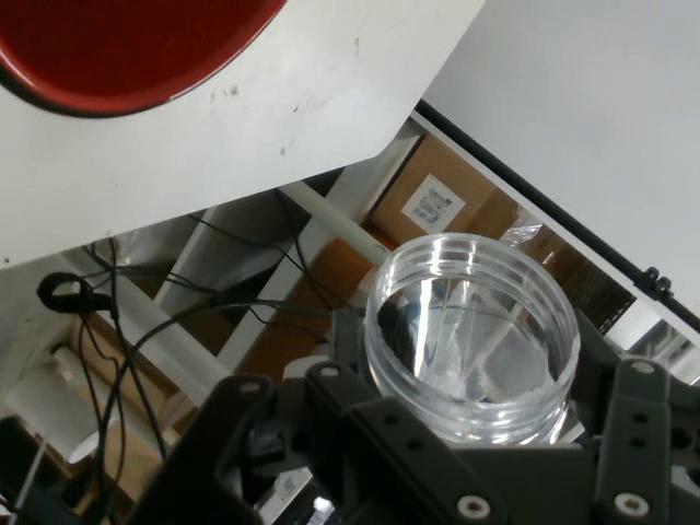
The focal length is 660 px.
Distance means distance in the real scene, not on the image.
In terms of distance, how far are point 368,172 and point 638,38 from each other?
48.5 cm

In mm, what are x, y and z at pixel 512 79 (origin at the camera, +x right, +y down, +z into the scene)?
(264, -299, 1088)

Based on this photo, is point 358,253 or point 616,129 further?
point 358,253

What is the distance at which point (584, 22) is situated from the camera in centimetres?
101.3

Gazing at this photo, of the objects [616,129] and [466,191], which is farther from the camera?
[466,191]

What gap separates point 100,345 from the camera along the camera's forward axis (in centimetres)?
164.3

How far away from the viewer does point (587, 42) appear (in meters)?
1.019

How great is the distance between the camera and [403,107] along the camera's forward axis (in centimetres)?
73.6

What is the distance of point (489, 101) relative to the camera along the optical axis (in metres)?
1.114

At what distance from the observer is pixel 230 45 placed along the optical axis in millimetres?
258

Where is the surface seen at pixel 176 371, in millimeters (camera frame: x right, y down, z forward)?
(-405, 255, 1543)

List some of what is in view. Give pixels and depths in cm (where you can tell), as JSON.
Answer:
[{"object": "bench", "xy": [329, 121], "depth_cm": 58.0}, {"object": "red bowl", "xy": [121, 49], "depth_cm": 23.6}, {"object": "clear plastic jar", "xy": [470, 322]}]

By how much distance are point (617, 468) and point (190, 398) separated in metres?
1.584

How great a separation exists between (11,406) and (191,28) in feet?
5.811

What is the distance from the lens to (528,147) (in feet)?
3.634

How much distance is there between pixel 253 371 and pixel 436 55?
2.885 feet

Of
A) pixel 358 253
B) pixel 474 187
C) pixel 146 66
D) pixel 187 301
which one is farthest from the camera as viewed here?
pixel 187 301

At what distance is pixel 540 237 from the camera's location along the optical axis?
1.758 metres
